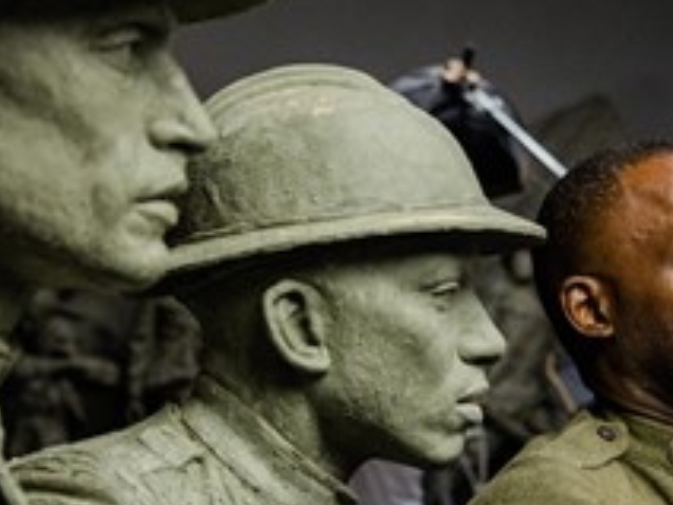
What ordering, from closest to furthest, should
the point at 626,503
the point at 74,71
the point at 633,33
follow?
the point at 74,71
the point at 626,503
the point at 633,33

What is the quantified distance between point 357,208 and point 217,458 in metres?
0.28

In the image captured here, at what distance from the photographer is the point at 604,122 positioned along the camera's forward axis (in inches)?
387

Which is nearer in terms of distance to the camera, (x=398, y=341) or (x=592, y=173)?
(x=398, y=341)

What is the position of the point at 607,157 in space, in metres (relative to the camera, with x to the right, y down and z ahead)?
(0.36, -0.13, 2.30)

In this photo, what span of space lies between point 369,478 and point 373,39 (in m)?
4.22

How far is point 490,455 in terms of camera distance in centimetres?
864

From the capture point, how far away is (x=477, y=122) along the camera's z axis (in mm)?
3601

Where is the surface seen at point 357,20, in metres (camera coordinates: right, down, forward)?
(0.12, -1.26, 9.68)

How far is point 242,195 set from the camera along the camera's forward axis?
1781 mm

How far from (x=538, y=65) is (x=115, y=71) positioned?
342 inches

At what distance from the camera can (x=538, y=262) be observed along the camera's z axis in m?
2.35

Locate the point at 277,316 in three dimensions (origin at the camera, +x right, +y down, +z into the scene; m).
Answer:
(-0.06, 0.06, 1.79)

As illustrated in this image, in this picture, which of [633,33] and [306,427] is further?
[633,33]

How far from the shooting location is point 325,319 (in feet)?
5.91

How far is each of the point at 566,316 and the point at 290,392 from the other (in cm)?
56

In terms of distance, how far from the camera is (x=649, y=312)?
2181mm

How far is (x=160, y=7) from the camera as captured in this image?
1.37 metres

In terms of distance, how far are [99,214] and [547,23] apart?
8815 mm

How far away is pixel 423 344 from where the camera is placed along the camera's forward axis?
1819mm

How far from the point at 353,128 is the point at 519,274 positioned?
23.2ft

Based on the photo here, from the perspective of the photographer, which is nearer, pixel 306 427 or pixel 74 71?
pixel 74 71

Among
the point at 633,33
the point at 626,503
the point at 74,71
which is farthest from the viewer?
the point at 633,33
